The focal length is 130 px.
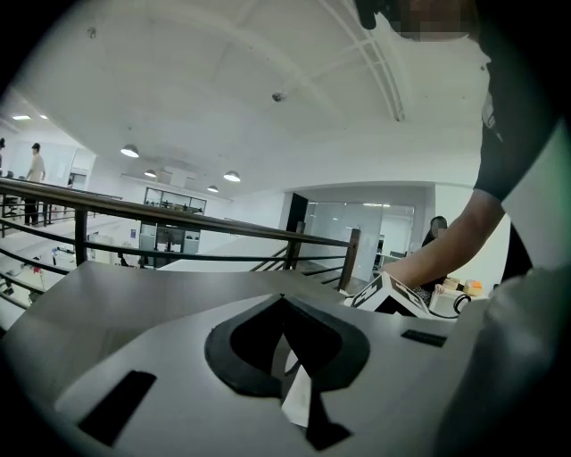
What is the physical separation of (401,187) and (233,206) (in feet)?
23.539

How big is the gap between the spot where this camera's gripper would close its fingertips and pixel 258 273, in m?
0.796

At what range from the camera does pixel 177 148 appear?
13.139 feet

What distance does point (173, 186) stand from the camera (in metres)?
5.249

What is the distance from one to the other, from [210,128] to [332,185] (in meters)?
3.749

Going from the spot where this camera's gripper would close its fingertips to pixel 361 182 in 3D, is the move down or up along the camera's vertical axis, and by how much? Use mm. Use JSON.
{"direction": "up", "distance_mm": 930}

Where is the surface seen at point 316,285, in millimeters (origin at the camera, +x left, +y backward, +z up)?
(-210, -797, -356)

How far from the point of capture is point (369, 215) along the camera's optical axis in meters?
3.750

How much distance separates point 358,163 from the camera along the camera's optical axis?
2.298 m

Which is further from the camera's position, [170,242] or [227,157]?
[170,242]

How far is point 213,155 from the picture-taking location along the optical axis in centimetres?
463.4

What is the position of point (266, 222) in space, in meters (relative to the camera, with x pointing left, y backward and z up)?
(0.589, -4.762, 0.213)

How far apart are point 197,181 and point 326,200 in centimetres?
598.5

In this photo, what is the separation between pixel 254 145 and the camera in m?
3.952

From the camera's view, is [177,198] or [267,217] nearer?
[267,217]

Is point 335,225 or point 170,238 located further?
point 170,238

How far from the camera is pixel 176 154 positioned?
4.437 m

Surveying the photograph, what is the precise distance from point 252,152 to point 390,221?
5.479 meters

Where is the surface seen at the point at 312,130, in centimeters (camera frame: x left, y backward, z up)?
(-76.2, -295.1, 250.1)

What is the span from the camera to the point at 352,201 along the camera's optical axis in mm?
4006

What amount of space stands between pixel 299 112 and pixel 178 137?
401.6 centimetres

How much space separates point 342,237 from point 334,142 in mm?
2974

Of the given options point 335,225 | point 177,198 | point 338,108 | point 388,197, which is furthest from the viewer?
point 177,198

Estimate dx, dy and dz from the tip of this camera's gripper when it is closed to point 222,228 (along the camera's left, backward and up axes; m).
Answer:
(0.381, -0.685, 0.052)

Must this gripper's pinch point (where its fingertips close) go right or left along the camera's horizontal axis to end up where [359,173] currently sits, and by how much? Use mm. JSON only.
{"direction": "right", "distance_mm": 1469}

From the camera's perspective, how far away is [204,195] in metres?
6.070

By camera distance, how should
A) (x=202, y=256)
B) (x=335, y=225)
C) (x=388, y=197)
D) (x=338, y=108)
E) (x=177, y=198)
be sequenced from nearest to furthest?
(x=202, y=256) → (x=338, y=108) → (x=388, y=197) → (x=335, y=225) → (x=177, y=198)
